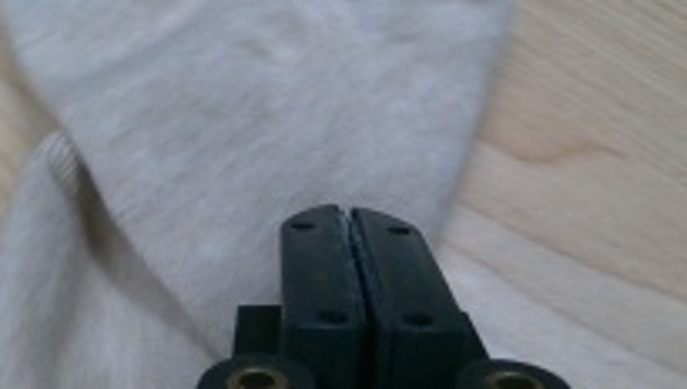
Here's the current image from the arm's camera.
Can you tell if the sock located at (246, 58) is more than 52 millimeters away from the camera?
yes
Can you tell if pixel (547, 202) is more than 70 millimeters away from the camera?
yes
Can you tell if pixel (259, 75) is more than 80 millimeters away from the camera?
yes
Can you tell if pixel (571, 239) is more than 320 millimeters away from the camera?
no
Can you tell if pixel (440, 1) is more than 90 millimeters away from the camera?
yes
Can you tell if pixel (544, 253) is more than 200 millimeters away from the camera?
no
